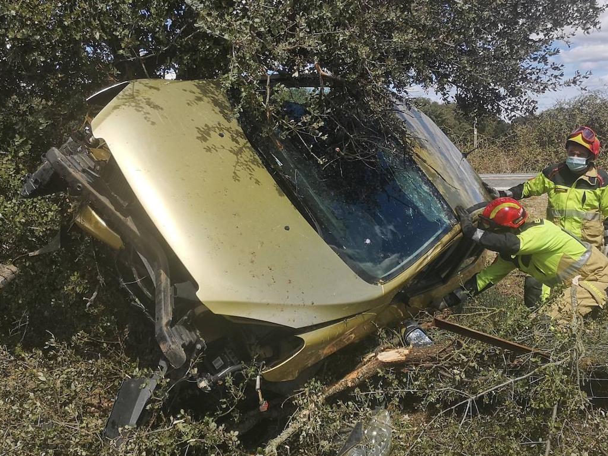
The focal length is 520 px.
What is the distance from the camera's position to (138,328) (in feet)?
11.3

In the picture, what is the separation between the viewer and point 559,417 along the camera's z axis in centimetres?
287

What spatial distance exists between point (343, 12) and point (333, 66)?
0.34 m

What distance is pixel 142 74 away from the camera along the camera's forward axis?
350 centimetres

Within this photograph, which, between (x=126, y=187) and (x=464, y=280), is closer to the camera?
(x=126, y=187)

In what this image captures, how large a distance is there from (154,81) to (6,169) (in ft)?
3.54

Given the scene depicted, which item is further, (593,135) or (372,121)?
(593,135)

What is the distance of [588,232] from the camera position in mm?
4383

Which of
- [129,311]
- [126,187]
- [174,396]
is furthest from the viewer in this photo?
[129,311]

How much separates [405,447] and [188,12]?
116 inches

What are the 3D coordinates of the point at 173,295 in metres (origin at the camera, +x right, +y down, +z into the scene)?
(-0.59, 0.30, 2.33)

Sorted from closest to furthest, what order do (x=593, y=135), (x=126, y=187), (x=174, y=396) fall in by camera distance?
1. (x=126, y=187)
2. (x=174, y=396)
3. (x=593, y=135)

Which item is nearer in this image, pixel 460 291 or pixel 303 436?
pixel 303 436

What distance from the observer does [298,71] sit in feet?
10.9

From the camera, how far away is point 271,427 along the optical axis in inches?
129

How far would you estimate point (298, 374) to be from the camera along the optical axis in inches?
100

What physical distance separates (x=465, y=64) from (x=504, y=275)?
1590mm

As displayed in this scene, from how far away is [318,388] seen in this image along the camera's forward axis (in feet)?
9.13

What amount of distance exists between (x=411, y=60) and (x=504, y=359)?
1994mm

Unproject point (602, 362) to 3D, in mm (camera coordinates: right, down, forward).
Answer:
(1835, 829, 3200)

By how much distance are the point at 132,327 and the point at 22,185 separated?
112 cm

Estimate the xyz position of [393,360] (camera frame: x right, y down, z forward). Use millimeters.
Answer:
(527, 780, 3039)

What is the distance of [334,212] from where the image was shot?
9.77 ft
